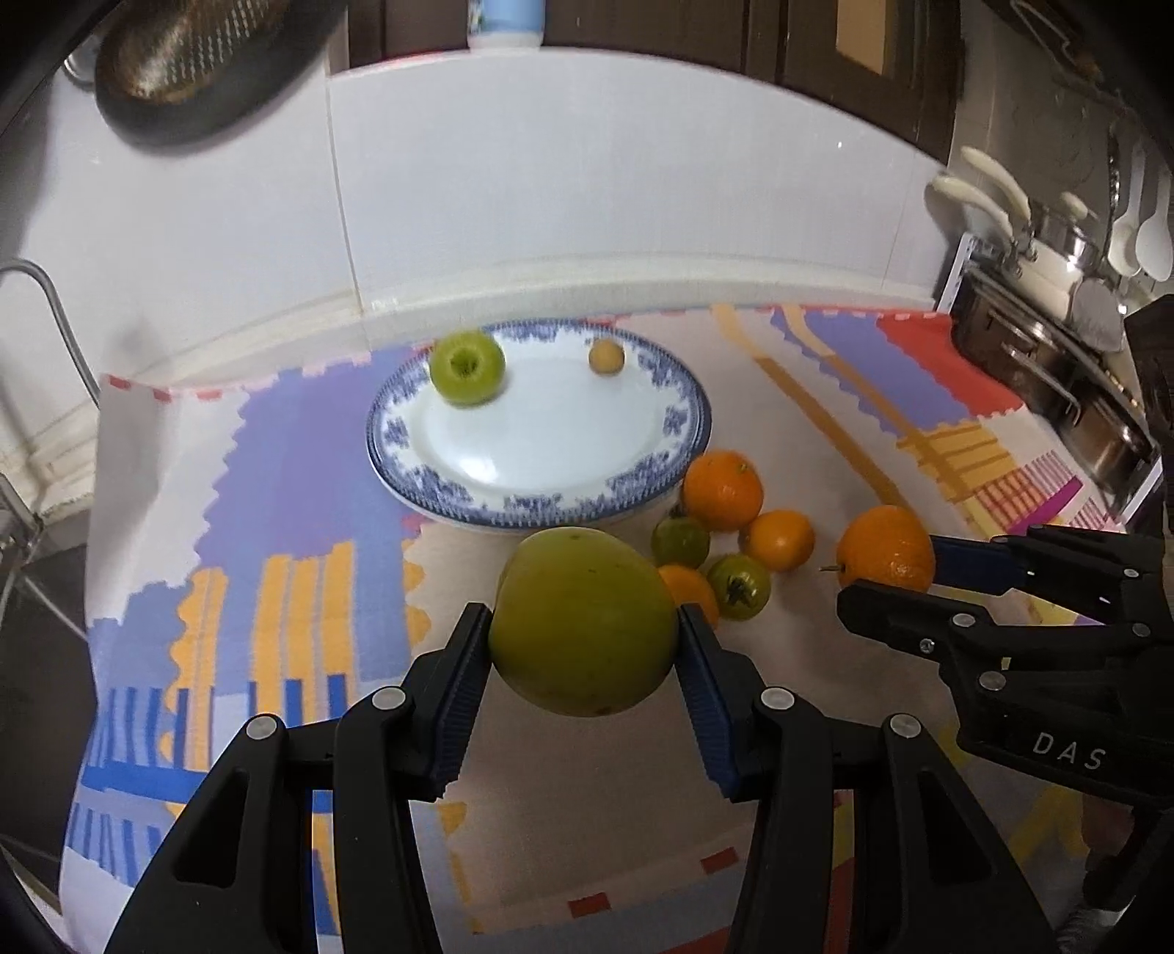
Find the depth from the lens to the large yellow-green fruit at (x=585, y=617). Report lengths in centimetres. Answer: That's 9.0 centimetres.
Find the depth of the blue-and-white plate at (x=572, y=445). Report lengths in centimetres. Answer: That's 26.6 centimetres.
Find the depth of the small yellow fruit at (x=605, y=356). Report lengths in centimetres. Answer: That's 30.8 centimetres.
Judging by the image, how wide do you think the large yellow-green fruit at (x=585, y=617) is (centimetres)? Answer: 4.3 centimetres
